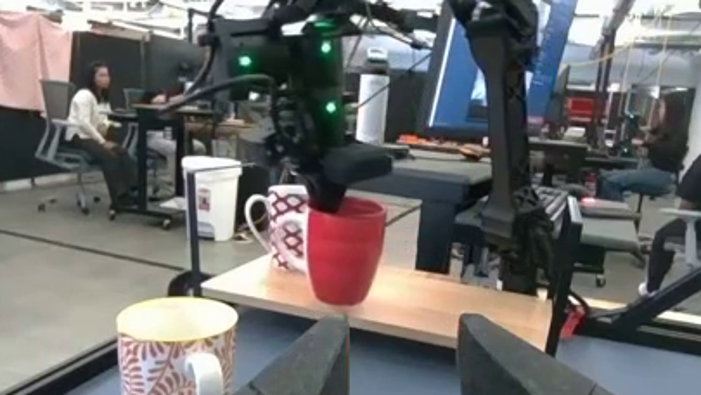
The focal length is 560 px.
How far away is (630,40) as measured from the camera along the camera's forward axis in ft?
14.736

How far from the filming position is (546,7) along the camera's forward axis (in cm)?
129.4

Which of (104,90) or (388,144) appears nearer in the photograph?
(388,144)

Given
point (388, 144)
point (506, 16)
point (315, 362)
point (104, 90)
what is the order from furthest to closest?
point (104, 90) > point (388, 144) > point (506, 16) > point (315, 362)

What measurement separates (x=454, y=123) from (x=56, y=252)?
3516mm

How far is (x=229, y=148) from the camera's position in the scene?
4624mm

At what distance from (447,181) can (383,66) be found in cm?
50.9

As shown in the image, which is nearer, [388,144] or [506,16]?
[506,16]

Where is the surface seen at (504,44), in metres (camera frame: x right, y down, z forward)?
(0.181, -0.179, 0.669)

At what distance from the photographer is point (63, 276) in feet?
10.936

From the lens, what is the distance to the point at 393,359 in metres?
0.595

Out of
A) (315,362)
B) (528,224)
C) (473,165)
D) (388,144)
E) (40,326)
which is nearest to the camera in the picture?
(315,362)

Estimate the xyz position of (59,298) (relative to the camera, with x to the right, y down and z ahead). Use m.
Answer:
(-1.570, 0.548, 2.989)

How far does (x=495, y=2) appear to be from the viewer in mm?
645

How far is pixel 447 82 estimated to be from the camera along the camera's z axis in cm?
105.0

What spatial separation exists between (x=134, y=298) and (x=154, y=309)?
2.898m

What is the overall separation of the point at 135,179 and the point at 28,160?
118.8cm

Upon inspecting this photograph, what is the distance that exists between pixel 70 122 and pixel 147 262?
1.328 meters

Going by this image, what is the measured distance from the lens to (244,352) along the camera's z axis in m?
0.585

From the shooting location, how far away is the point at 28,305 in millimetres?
2856

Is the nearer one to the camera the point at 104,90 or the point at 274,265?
the point at 274,265

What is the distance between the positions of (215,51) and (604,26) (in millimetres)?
3567

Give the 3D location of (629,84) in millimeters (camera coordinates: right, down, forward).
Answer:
(2229, -902, 4520)
